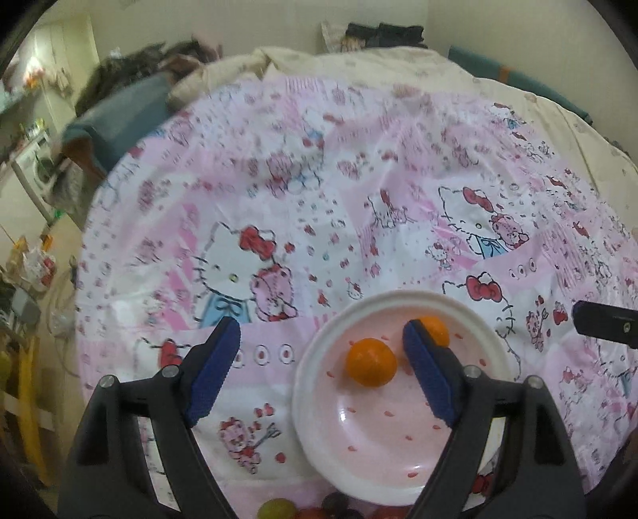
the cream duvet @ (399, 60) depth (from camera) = 82.7 centimetres.
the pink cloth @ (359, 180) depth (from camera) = 33.0 centimetres.
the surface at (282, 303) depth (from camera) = 23.2 centimetres.
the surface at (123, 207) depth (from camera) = 26.0 centimetres.
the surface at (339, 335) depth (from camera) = 20.9 centimetres.
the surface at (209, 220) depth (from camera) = 28.7 centimetres.
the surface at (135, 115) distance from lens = 30.6 centimetres.
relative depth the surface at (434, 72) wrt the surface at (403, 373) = 56.0 centimetres.
